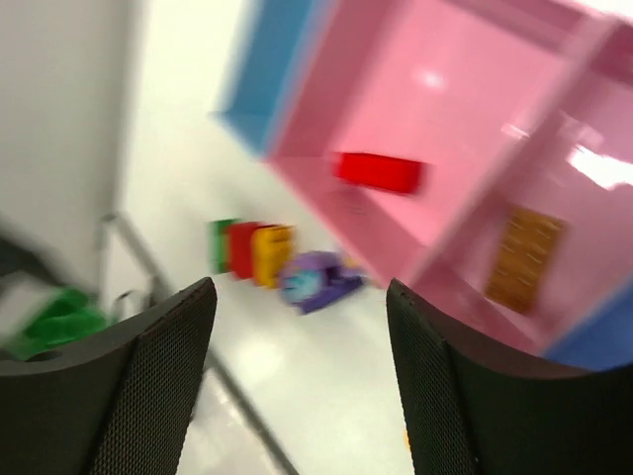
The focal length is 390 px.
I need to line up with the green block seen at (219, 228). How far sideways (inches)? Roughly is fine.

Left: 4 inches.

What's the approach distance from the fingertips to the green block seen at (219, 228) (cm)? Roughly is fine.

21 centimeters.

